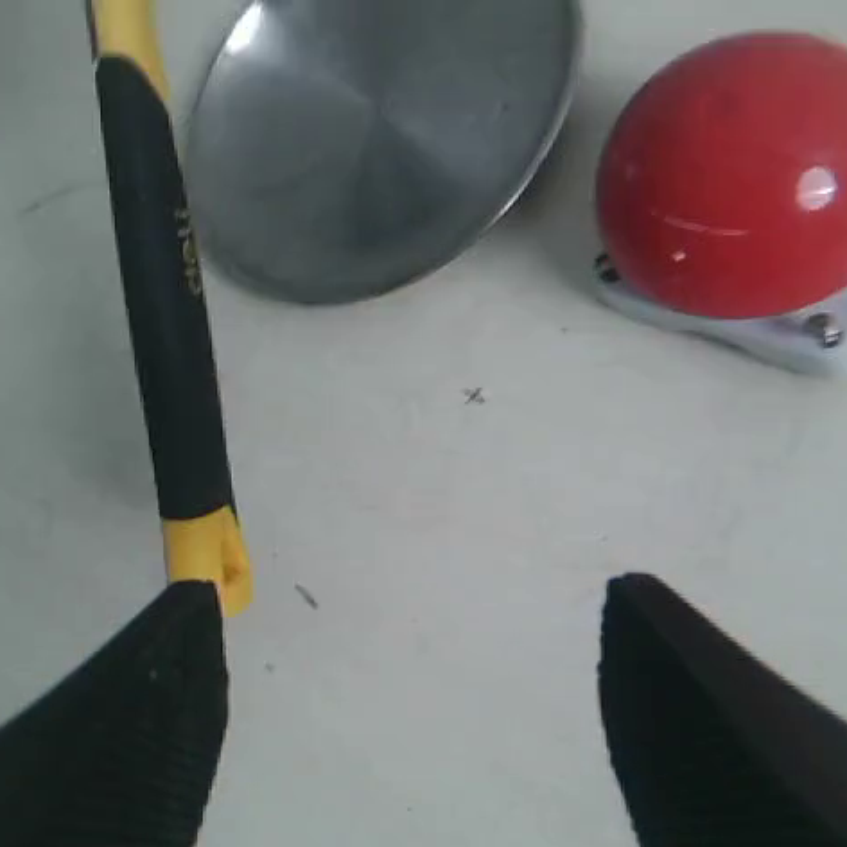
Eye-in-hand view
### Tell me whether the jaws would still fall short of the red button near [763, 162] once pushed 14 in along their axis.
nope

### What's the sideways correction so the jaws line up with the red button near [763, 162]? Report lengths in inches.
right 3.7 in

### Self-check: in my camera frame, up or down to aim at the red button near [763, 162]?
up

